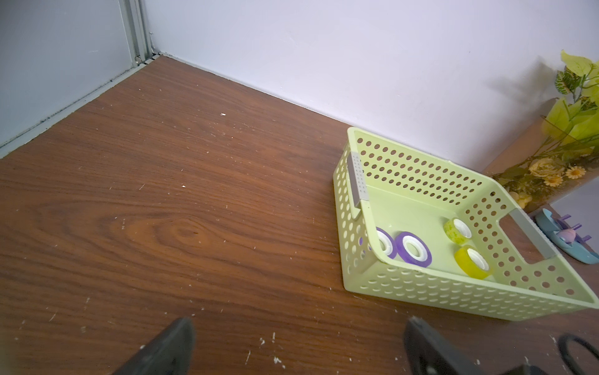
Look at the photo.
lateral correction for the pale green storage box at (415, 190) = right
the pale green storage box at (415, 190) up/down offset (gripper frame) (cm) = down: 7.1
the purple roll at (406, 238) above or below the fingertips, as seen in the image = above
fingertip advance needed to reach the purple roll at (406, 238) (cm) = 18.9
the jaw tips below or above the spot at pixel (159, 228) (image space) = below
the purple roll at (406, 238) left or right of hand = right
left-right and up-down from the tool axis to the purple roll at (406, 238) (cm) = right: 15.7, down: 9.8
